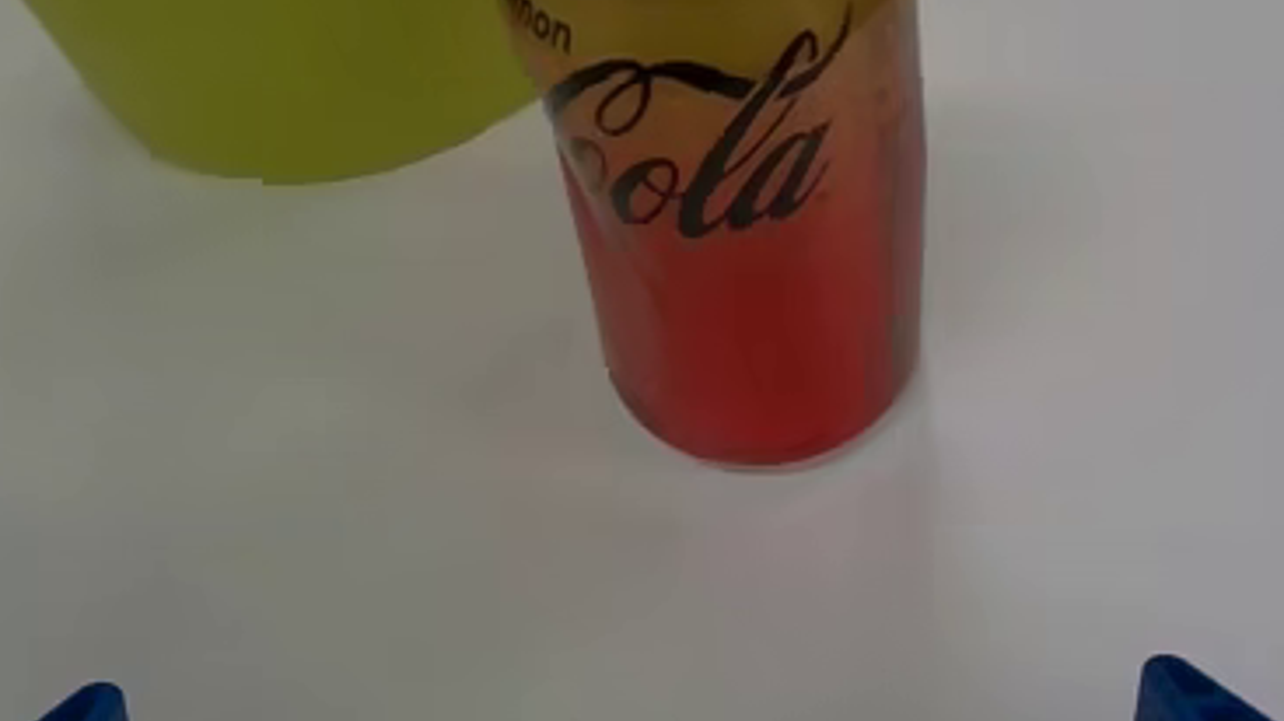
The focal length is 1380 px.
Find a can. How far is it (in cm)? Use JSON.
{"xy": [715, 15], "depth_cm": 18.4}
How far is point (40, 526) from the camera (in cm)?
29.2
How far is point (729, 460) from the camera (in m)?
0.266
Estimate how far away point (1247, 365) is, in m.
0.264
